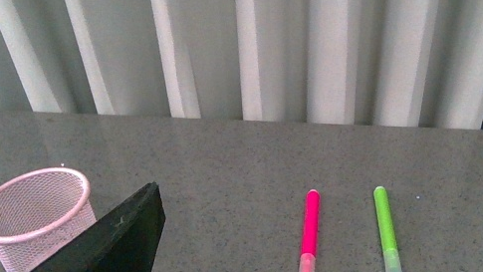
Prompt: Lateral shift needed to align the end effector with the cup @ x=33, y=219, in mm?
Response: 251 millimetres to the left, approximately.

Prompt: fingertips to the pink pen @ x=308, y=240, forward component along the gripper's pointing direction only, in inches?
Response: 8.5 inches more.

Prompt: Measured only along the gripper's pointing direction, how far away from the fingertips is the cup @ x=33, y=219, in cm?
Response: It's 19.6 centimetres.

